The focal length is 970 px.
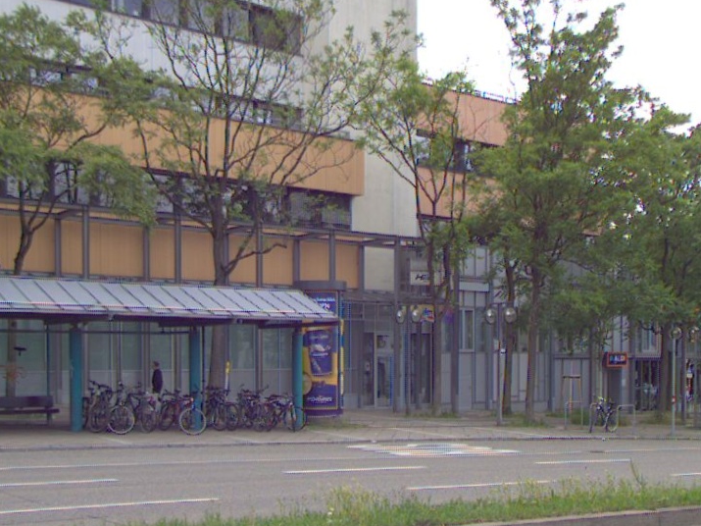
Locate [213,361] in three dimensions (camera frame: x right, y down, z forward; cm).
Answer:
(-438, 299, 3044)

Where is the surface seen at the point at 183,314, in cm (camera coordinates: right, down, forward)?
(-442, 132, 2538)

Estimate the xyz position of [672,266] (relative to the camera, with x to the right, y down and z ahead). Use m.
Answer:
(13.02, 0.21, 40.20)

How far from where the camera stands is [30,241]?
3215cm

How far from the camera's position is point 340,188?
136ft

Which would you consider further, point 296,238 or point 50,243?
point 296,238

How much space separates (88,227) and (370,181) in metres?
13.8

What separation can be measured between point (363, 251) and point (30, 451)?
2610 cm

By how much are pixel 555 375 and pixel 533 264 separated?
10.2m

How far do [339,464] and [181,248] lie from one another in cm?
2141

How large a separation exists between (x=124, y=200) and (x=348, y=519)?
57.2 feet

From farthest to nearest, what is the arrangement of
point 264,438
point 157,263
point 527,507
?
point 157,263, point 264,438, point 527,507

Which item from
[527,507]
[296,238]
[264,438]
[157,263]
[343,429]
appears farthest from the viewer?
[296,238]

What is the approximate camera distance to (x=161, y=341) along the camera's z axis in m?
35.0

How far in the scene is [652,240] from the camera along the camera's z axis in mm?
40024

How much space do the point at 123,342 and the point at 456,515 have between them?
27296mm

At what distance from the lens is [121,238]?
112 ft

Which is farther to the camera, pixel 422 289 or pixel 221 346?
pixel 422 289

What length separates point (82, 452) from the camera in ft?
57.6

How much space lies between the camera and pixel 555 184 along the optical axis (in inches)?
1185

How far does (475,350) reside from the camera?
45191 mm

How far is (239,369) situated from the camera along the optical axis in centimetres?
3707

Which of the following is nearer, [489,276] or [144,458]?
[144,458]
